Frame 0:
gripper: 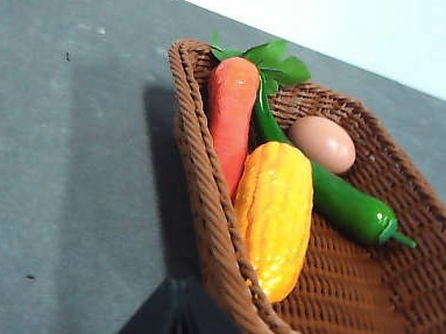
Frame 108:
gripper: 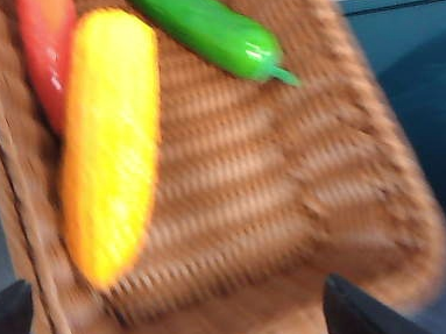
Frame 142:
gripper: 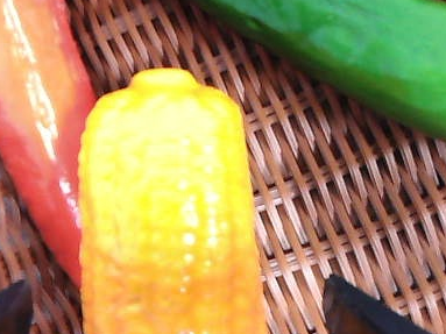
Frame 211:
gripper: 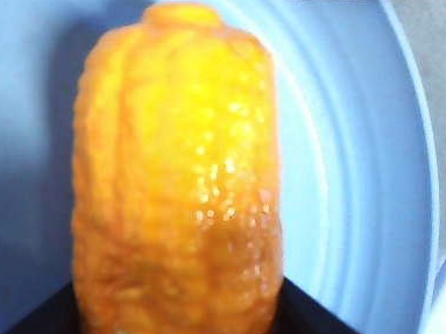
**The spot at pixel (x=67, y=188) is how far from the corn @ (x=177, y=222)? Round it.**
5 cm

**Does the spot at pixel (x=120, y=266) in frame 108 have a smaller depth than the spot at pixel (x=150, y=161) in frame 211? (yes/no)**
No

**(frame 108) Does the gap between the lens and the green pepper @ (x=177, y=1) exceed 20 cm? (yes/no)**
Yes

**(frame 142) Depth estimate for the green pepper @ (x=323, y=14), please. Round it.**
14 cm

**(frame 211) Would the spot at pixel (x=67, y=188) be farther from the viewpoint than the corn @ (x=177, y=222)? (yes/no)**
Yes

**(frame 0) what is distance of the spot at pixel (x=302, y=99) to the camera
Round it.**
49 cm

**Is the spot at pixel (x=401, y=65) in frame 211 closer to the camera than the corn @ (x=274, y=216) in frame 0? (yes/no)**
Yes

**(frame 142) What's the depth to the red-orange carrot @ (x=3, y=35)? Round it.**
13 cm

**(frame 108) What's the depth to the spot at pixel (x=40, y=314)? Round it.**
21 cm

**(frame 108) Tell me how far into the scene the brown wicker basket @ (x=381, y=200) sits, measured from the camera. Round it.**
29 cm

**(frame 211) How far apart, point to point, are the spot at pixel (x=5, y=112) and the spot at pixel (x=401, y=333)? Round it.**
15 cm

